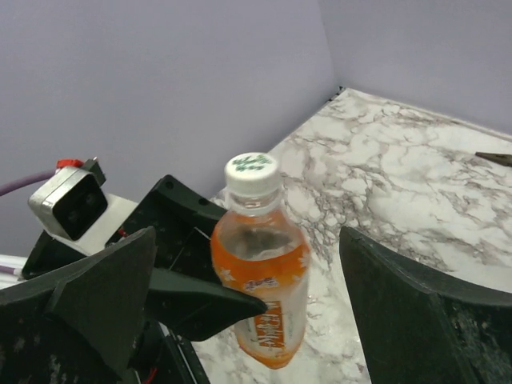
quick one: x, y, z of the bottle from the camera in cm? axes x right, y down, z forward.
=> [0.1, 3.2, 18.1]
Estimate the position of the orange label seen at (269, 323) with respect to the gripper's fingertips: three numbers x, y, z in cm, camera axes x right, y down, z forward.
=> [1.4, 7.5, 7.9]
